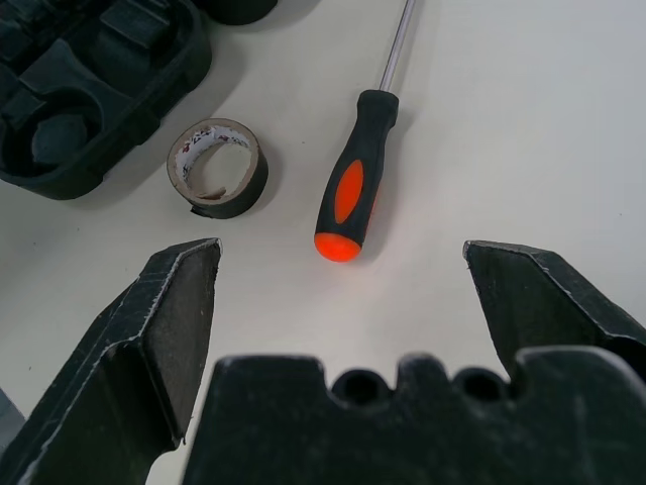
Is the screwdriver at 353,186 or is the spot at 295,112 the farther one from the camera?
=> spot at 295,112
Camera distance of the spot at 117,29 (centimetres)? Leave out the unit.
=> 23.8
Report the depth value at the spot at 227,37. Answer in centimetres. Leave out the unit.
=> 25.9
